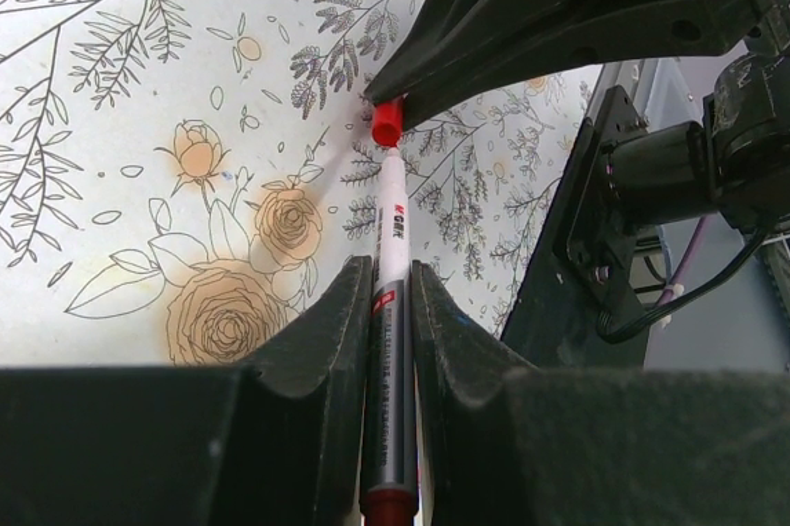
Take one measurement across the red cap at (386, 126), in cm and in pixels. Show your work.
Real span ~ 1.7 cm
Edges: (386, 102), (386, 146)
Span in pixels = 146 - 102 = 44 px
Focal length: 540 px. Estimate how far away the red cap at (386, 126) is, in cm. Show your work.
Depth = focal length * real span / span in pixels = 540 * 1.7 / 44 = 20.9 cm
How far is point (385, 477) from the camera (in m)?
0.09
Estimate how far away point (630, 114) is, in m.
0.43
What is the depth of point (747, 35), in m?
0.15
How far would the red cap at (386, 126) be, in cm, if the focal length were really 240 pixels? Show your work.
Depth = focal length * real span / span in pixels = 240 * 1.7 / 44 = 9.3 cm
